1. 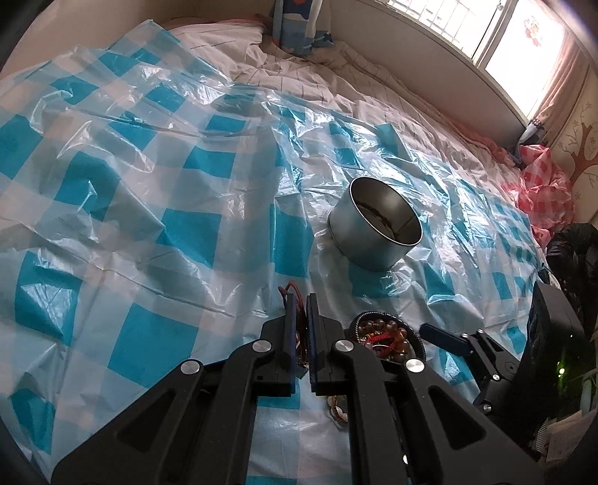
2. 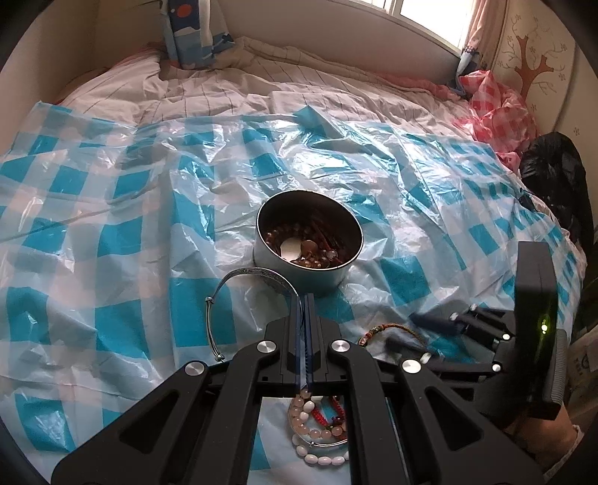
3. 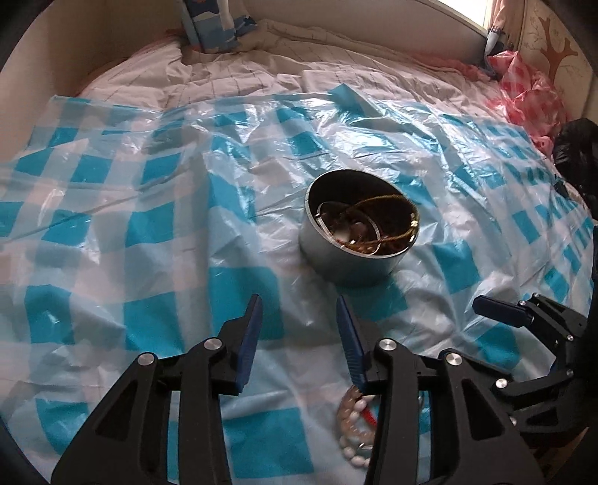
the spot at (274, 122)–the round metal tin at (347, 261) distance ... 11 inches.
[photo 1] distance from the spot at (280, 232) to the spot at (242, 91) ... 14 inches.
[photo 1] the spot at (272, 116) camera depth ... 14 inches.
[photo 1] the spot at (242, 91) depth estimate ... 15 inches.
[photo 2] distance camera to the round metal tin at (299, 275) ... 7 inches.
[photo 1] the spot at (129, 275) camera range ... 6 inches.
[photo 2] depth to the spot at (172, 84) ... 19 inches.
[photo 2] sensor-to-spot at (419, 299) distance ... 9 inches.
